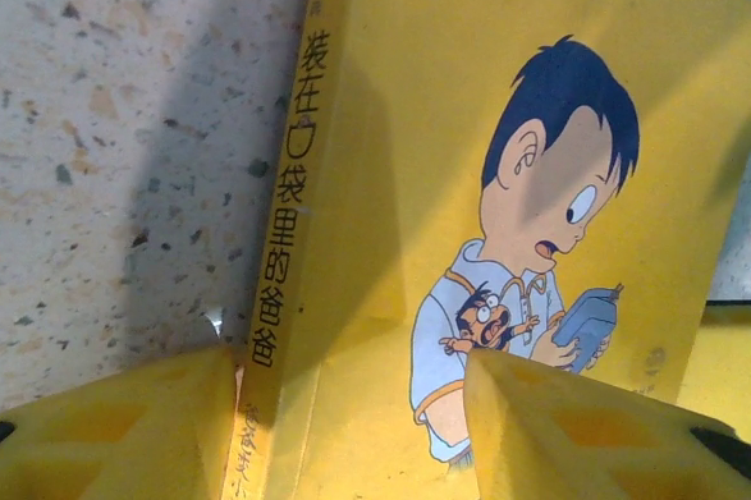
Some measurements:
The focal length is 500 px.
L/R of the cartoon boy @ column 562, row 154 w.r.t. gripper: Right
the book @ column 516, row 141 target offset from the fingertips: 35 millimeters right, then 35 millimeters up, then 31 millimeters forward
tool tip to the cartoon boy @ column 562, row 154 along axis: 38 millimeters
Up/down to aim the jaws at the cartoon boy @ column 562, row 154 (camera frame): Up
